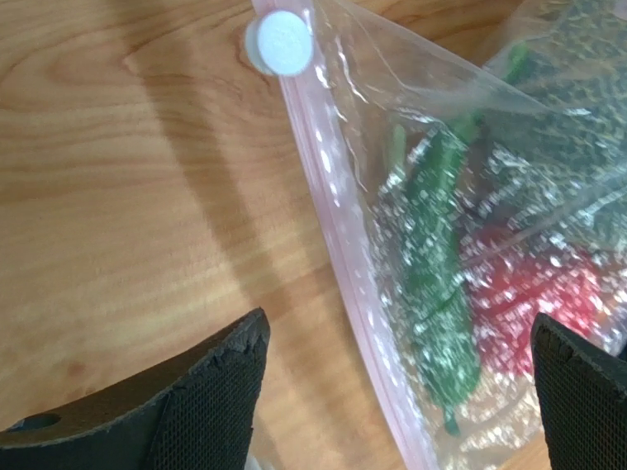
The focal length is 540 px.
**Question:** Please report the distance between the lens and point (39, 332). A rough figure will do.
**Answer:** 8 in.

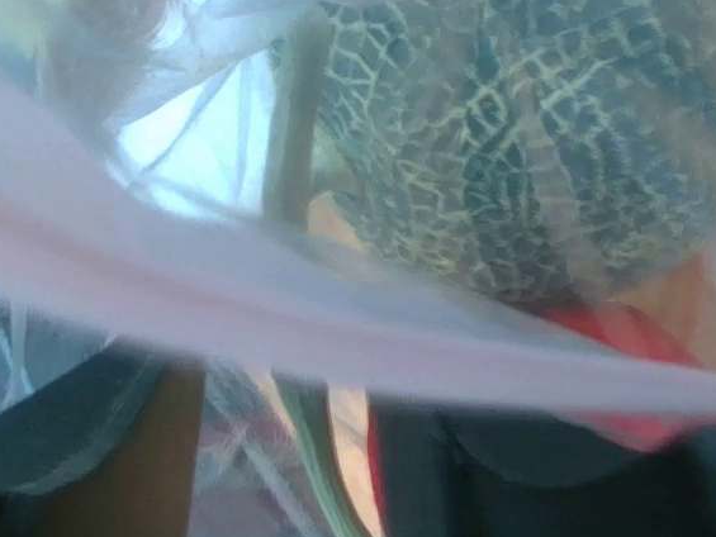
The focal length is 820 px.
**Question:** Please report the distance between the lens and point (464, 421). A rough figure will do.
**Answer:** 4 in.

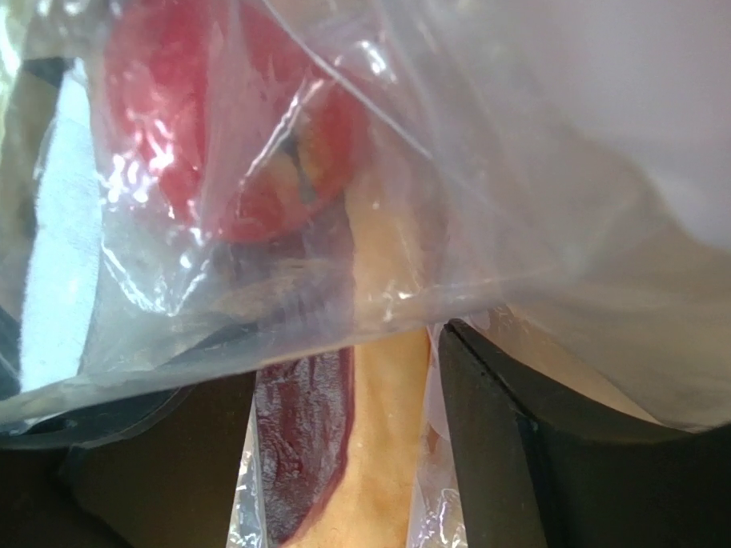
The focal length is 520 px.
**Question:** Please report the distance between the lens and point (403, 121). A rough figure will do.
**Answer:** 6 in.

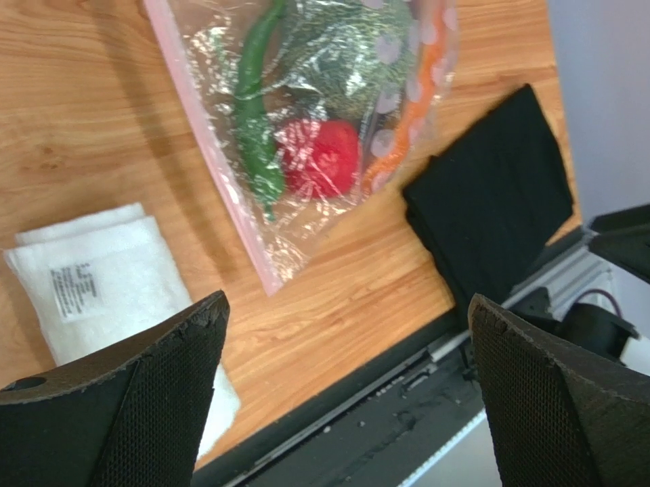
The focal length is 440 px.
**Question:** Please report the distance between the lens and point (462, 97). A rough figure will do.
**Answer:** 22 in.

